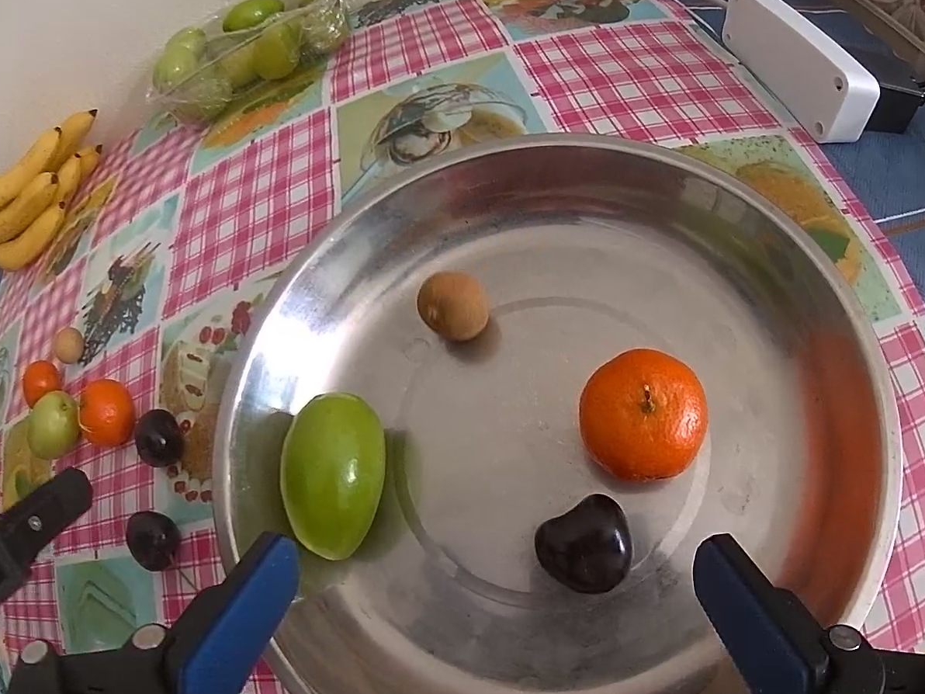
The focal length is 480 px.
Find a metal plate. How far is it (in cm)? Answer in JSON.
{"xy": [490, 683], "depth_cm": 14.1}
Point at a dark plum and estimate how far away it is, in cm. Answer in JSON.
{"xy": [584, 550], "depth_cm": 12.9}
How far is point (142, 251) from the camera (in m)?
0.262
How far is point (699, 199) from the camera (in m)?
0.158
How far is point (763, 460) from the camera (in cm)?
14.6
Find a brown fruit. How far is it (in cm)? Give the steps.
Location: (451, 301)
Edge pixels: (417, 306), (488, 306)
Apparent size = 488 − 417 = 71 px
True size ≈ 2.6 cm
Depth = focal length × true size / apparent size = 480 × 2.6 / 71 = 17.6 cm
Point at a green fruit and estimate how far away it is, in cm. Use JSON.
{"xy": [334, 442], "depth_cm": 14.6}
